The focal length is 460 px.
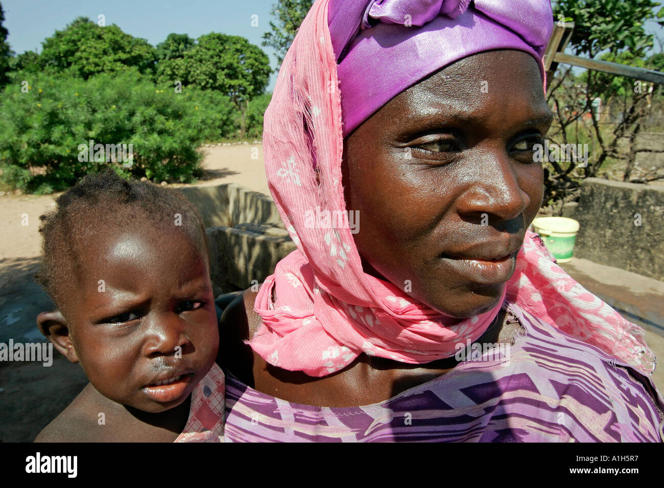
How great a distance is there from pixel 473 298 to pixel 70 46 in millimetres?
31069

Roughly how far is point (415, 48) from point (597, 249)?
5.56 metres

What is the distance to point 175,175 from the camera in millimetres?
11930

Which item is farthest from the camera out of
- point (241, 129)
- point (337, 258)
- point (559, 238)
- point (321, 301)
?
point (241, 129)

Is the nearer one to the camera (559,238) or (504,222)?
(504,222)

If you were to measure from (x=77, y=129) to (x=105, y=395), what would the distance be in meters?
10.0

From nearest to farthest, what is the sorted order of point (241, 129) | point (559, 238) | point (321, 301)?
point (321, 301)
point (559, 238)
point (241, 129)

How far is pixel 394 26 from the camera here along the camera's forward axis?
3.70 ft

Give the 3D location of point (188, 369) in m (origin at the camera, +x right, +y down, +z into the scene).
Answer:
(-0.41, 0.36, 1.31)

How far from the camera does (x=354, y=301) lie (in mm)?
1357

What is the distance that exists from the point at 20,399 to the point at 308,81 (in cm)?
342

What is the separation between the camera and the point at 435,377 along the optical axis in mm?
1384

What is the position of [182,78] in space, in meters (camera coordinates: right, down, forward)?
(-9.35, -10.30, 28.52)

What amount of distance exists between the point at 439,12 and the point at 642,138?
9366 millimetres

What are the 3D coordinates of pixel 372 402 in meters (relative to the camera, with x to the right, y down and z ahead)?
(0.12, 0.49, 1.40)

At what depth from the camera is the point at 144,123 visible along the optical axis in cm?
1085

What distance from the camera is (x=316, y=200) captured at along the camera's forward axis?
1.34 metres

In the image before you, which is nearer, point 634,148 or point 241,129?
point 634,148

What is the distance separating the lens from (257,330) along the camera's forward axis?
1.70 m

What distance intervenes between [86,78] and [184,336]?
30.0 meters

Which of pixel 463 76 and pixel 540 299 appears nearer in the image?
pixel 463 76

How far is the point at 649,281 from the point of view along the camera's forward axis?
5.08 meters

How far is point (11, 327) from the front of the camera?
14.8 feet
